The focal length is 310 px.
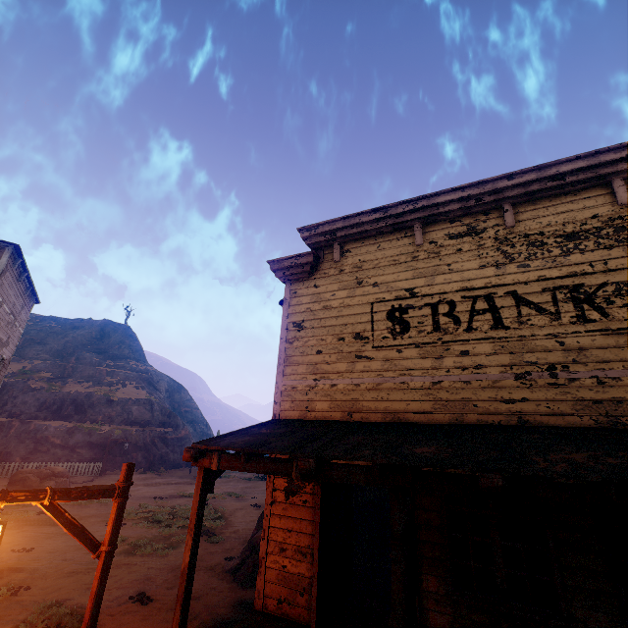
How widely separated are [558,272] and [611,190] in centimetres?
177

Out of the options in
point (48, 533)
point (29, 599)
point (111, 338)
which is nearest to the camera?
point (29, 599)

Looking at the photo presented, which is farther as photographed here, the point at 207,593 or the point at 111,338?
the point at 111,338

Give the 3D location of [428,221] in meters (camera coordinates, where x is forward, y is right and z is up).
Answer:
(6.84, 2.49, 2.02)

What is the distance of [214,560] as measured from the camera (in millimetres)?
10336

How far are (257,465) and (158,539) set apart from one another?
37.2 feet

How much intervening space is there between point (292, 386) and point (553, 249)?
567 centimetres

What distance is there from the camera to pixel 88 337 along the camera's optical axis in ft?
167

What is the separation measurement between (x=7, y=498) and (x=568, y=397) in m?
7.96

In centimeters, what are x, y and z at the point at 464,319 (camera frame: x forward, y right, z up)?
(588, 282, -10)

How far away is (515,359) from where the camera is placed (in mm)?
5305

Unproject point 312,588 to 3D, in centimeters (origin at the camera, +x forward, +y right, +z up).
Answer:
(531, -2, -464)

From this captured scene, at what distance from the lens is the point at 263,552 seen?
5941 millimetres

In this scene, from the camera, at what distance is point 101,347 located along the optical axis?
164 feet

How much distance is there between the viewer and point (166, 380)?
52.0 meters

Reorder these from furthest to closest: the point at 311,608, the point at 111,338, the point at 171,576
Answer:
the point at 111,338
the point at 171,576
the point at 311,608

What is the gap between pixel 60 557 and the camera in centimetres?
989

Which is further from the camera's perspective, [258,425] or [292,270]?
[292,270]

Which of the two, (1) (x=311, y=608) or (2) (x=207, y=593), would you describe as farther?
(2) (x=207, y=593)

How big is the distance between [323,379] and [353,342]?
1.01 metres

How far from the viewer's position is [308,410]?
6.58 metres

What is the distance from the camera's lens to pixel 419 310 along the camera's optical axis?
249 inches

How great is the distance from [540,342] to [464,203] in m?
3.11
